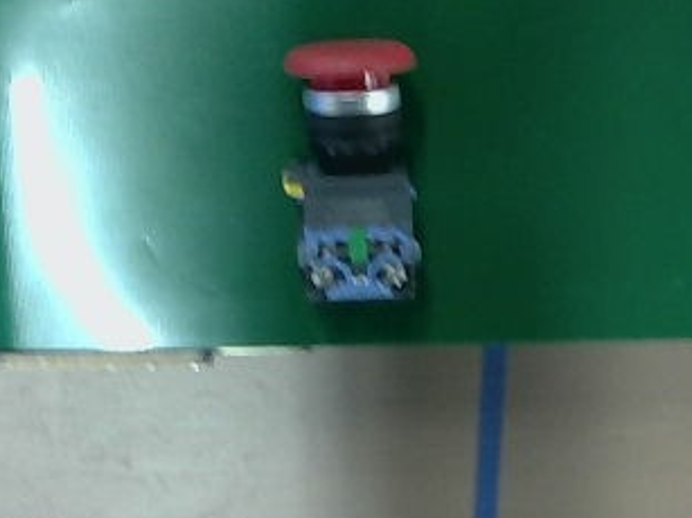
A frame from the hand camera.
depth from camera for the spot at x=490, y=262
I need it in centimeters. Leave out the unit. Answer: 35.1
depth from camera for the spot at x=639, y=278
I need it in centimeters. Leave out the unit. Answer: 35.4
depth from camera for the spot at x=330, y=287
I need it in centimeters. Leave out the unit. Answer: 34.2
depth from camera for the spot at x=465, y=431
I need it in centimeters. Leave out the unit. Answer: 44.4
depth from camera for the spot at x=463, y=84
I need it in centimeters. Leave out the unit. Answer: 33.5
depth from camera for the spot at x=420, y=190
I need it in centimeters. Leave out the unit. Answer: 34.4
